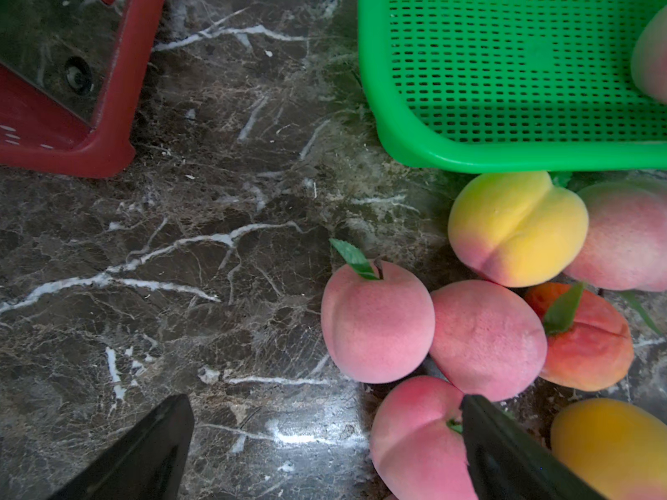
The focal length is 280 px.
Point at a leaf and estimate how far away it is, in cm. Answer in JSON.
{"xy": [351, 254], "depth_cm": 17.4}
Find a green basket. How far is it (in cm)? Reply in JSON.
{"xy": [498, 86], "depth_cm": 25.5}
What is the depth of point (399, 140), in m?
0.15
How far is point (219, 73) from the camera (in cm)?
24.0
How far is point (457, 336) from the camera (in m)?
0.18
